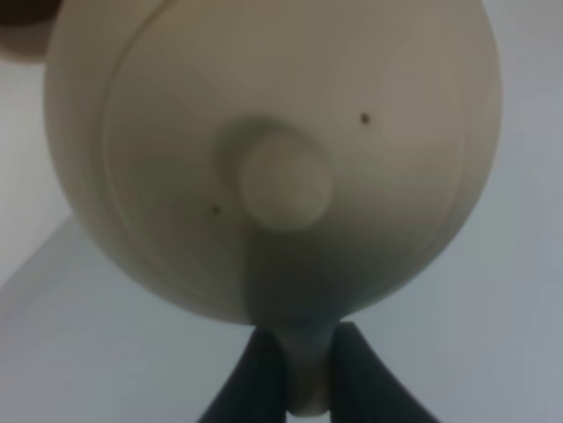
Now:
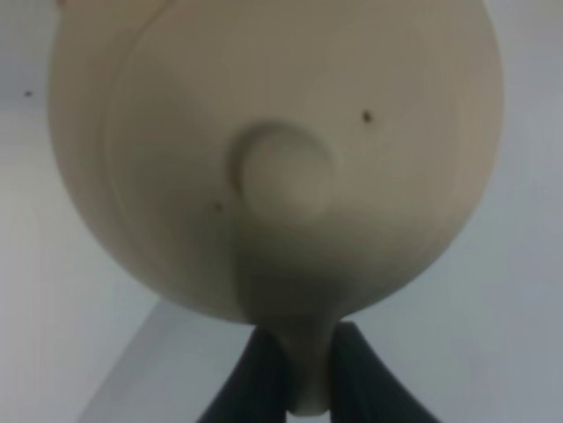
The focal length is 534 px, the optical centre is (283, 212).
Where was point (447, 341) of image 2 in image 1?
hidden
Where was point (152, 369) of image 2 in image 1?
out of view
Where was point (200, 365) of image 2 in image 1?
[53, 363]
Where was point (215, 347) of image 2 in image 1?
[73, 345]
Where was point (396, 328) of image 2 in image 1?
hidden
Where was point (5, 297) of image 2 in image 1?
out of view
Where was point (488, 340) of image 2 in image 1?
hidden
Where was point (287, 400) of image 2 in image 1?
on the gripper
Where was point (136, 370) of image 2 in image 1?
out of view
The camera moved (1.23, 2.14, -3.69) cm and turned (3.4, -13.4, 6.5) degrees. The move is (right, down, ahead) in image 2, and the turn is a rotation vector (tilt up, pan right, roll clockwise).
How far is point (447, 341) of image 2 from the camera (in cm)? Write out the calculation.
In image 1: hidden, so can't triangulate
Depth by eye ≈ 43.7 cm
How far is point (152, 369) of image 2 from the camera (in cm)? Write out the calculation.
In image 1: out of view, so can't triangulate
Depth by eye ≈ 48.2 cm
